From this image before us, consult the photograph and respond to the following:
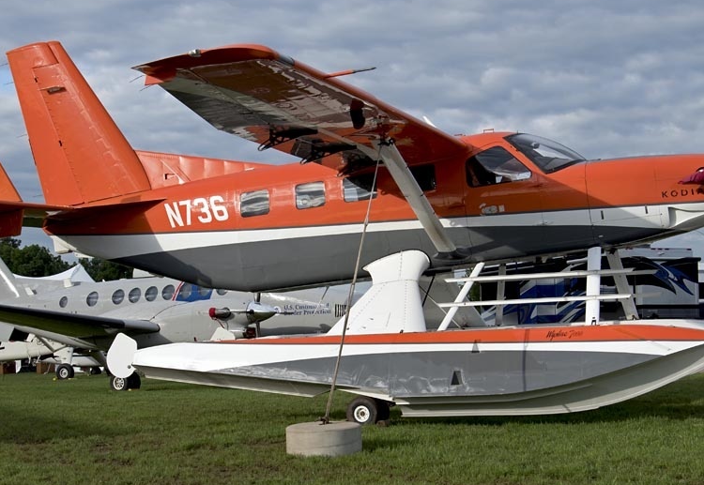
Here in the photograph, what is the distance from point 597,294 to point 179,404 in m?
7.11

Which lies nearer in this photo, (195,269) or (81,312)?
(195,269)

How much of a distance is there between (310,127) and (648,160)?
3881 millimetres

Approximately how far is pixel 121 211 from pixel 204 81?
14.2ft

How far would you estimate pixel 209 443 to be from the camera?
27.0ft

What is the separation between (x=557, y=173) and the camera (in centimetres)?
960

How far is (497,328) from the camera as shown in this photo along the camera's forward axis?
355 inches

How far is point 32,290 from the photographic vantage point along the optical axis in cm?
2526

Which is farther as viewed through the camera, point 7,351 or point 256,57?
point 7,351

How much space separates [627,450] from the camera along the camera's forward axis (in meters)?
6.76

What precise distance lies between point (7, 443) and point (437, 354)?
468cm

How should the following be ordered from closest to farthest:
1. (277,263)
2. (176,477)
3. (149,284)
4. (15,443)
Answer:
(176,477) → (15,443) → (277,263) → (149,284)

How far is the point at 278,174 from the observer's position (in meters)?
10.9

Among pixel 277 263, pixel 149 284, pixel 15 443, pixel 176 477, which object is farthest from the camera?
pixel 149 284

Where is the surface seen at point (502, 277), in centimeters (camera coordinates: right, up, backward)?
(180, -41, -975)

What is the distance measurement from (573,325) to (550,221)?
1.34m

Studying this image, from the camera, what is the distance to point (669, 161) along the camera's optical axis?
9235 mm

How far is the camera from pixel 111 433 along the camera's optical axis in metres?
9.29

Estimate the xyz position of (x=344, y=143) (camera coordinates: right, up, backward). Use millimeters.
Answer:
(-83, 1158, -9592)

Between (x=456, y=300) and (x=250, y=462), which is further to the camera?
(x=456, y=300)

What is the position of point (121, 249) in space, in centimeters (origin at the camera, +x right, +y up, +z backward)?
(-323, -9, -1142)

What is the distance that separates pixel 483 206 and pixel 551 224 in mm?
815

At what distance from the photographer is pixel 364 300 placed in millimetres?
9784
